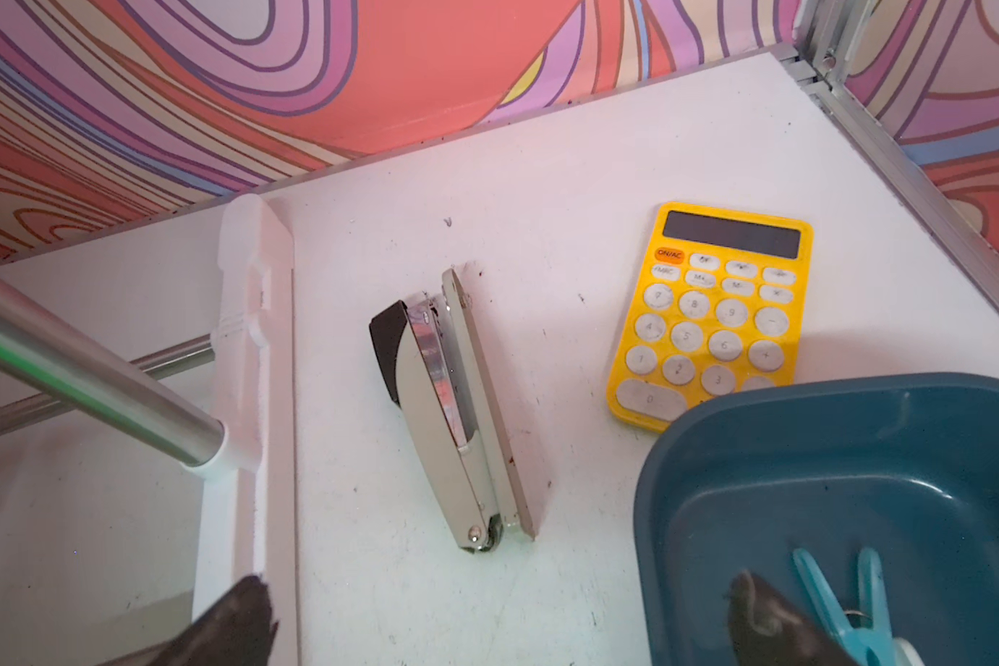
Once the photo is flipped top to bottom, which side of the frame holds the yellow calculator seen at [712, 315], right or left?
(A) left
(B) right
B
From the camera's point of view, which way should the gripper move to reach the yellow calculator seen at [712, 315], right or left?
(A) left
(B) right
B
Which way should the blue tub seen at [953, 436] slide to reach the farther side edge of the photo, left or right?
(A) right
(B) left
B
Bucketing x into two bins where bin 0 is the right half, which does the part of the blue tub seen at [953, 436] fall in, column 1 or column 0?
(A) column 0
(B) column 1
A
